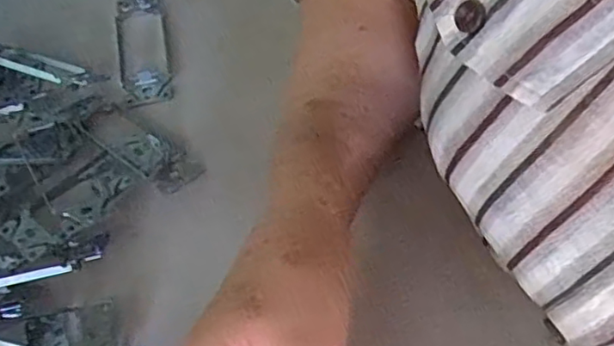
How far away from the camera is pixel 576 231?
24.1 cm

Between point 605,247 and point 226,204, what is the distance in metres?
0.219

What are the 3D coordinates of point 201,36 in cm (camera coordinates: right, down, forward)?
(-7.9, -10.2, 45.7)

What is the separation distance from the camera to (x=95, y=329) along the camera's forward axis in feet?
1.084

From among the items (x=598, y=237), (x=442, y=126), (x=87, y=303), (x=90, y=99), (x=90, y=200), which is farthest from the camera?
(x=90, y=99)

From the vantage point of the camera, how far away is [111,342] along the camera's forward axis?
0.327 m

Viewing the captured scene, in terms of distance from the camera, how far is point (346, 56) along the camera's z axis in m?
0.348

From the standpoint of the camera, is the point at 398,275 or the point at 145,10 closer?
the point at 398,275

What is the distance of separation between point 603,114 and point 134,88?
1.001ft

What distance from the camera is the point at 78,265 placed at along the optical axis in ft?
1.118

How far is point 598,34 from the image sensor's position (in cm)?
22.1

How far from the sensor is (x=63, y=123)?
15.56 inches

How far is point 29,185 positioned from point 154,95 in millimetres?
106

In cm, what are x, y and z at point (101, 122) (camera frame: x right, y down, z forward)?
(-13.8, -3.4, 40.5)

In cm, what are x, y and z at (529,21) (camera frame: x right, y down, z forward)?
(8.2, -5.6, 23.3)

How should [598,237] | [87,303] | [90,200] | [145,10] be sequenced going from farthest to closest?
[145,10], [90,200], [87,303], [598,237]

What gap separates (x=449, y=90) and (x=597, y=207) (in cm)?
7.5

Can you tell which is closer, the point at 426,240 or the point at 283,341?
the point at 283,341

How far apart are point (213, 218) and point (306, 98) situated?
0.101 m

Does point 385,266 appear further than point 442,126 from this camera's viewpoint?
Yes

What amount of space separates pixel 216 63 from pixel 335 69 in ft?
0.428

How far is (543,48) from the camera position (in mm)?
232

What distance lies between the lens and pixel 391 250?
36.2cm
